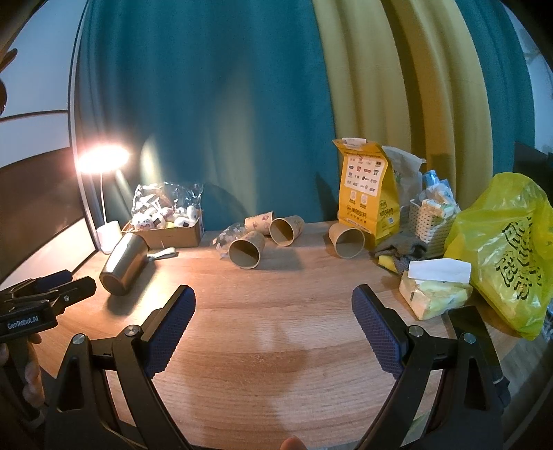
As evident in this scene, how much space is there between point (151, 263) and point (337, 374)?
496mm

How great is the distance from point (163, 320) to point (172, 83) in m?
0.648

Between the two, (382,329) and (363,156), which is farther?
(363,156)

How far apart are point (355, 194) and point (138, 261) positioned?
54.6 centimetres

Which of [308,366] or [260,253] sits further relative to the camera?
[260,253]

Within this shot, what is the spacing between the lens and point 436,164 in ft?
1.629

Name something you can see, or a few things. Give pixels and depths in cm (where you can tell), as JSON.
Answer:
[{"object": "yellow paper bag", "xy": [368, 194], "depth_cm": 43.8}, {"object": "yellow plastic bag", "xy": [508, 249]}, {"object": "basket", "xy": [432, 222], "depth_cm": 36.4}, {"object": "tissue pack", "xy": [435, 294], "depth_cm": 25.1}]

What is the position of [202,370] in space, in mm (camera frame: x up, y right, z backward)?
(-198, -99, -233)

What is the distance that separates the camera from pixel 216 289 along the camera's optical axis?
40.1 centimetres

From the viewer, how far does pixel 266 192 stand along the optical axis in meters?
0.642

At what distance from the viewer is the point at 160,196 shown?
573mm

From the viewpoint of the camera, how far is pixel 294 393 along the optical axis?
7.93 inches

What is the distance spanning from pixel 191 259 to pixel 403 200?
0.548m

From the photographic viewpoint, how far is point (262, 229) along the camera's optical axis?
22.82 inches

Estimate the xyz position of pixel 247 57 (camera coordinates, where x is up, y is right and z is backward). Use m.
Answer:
(0.472, -0.073, -0.455)

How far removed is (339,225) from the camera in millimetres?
497

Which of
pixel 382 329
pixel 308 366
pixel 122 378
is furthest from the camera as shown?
pixel 308 366

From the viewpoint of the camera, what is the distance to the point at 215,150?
0.579 metres
